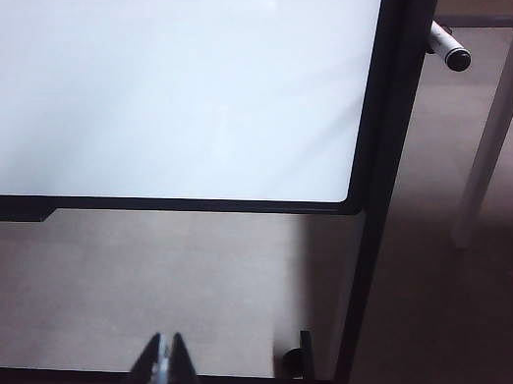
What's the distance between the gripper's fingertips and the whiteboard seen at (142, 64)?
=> Roughly 32.5 centimeters.
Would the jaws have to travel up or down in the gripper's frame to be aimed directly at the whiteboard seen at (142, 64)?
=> Down.
